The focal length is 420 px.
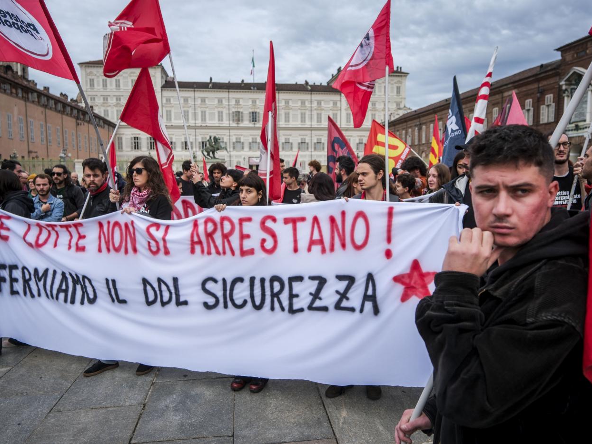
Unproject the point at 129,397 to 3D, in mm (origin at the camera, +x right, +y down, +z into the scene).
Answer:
(-1217, 1278, 3101)

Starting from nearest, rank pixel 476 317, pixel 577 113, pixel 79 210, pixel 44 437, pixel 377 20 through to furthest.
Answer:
pixel 476 317 < pixel 44 437 < pixel 377 20 < pixel 79 210 < pixel 577 113

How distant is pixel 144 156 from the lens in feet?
13.9

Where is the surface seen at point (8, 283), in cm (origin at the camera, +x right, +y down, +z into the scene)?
(-260, 56, 386)

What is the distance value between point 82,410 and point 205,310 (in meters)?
1.05

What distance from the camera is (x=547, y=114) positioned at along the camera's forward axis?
106 feet

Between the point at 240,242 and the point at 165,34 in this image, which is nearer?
the point at 240,242

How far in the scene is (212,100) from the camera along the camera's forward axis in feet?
254

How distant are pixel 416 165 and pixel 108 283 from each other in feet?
14.7

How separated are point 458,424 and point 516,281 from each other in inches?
17.1

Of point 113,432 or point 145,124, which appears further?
point 145,124

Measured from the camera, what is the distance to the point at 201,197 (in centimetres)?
641

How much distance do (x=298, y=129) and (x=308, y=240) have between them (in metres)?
77.7

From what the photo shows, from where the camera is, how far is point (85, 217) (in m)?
5.42

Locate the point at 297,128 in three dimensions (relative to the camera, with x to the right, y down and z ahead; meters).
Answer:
(0.24, -17.34, 78.57)

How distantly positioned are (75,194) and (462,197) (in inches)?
189

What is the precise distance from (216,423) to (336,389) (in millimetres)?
883

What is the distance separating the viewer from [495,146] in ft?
3.82

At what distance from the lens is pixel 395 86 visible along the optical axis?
78314 mm

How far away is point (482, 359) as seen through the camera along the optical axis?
100cm

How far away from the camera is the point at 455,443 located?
1207 mm

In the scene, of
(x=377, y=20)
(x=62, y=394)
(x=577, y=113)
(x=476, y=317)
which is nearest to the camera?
(x=476, y=317)

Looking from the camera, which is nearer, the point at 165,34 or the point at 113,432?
the point at 113,432
